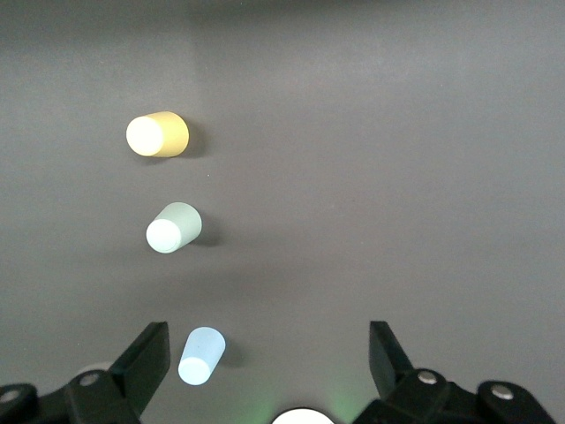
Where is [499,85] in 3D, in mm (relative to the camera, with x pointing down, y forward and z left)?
(-205, 542, -343)

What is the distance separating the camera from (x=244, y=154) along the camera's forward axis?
1.915ft

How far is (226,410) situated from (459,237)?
1.931ft

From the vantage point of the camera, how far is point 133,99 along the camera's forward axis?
56.6cm

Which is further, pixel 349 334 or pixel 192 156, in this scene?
pixel 349 334

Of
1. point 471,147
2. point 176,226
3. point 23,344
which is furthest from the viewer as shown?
point 23,344

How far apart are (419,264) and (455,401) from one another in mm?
562

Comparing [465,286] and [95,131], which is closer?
[95,131]

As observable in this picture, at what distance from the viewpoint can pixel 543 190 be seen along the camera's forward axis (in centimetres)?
58.3

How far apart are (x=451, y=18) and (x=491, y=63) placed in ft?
0.309

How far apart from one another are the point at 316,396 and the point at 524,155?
0.601m

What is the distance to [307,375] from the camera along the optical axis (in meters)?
0.694

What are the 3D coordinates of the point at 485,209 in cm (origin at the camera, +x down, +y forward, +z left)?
(-0.6, 59.5, -35.1)

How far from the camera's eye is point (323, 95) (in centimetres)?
55.5

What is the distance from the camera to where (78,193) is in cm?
61.1

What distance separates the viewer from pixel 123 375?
115 millimetres

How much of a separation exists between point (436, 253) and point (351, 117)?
0.289m

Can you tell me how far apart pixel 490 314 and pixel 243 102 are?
601 mm

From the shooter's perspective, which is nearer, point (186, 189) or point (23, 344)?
point (186, 189)

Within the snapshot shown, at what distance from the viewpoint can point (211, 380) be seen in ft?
2.310

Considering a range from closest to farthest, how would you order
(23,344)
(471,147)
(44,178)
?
(471,147)
(44,178)
(23,344)

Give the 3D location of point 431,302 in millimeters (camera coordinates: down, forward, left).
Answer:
(169, 643, -277)

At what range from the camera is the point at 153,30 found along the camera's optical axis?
538 mm
